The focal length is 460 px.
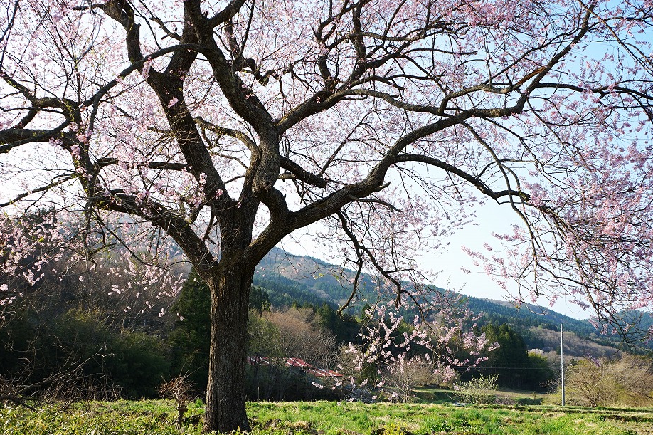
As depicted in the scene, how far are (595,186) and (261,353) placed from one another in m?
23.5

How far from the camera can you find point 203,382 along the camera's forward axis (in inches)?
901

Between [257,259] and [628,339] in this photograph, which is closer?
[628,339]

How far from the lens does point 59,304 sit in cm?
1937

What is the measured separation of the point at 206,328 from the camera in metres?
22.8

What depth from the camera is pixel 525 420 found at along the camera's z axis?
8825mm

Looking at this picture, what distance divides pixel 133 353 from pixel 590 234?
17.7 meters

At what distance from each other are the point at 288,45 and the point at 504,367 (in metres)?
40.1

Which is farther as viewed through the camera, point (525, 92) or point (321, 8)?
point (321, 8)

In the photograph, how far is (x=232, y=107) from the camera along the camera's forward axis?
221 inches

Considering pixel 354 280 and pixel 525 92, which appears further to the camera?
pixel 354 280

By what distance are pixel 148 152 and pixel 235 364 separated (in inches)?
105

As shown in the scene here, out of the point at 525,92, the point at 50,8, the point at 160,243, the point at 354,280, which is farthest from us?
the point at 354,280

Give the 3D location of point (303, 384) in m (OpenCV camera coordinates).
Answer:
(-1.30, 9.46, 26.05)

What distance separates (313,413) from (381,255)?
13.8 feet

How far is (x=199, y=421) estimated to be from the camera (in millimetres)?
7618

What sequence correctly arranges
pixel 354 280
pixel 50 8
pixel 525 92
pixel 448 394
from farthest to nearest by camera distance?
pixel 448 394 → pixel 354 280 → pixel 525 92 → pixel 50 8

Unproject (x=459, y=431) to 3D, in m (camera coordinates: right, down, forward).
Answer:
(2.12, 3.40, 7.25)

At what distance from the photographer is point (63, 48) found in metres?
4.10

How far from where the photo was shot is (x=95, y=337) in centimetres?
1673

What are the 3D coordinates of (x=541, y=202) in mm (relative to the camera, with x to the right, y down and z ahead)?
(2429, -168, 5088)

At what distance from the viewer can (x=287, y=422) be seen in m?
7.91

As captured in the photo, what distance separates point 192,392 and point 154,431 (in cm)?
1887
